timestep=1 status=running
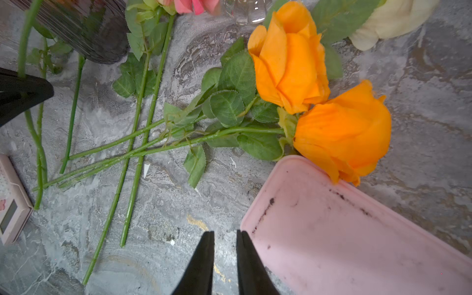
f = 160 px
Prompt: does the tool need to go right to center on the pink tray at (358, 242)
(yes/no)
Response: Yes

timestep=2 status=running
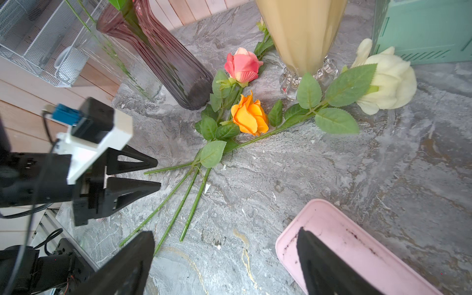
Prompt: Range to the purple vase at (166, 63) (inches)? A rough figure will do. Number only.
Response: 12

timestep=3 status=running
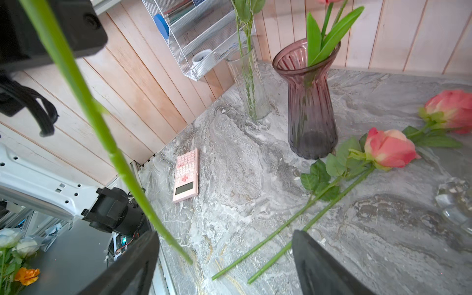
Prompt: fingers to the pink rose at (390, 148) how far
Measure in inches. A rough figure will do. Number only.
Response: 13

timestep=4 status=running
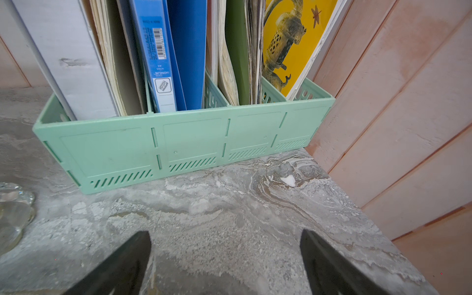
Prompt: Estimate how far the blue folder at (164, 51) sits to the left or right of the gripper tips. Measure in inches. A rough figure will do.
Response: left: 2

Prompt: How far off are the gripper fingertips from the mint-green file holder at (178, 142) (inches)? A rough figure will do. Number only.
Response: 5

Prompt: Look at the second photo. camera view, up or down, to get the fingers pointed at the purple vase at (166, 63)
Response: up

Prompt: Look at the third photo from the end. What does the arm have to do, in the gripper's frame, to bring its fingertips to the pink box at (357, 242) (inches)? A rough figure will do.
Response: right: 5, down: 3 and forward: 2

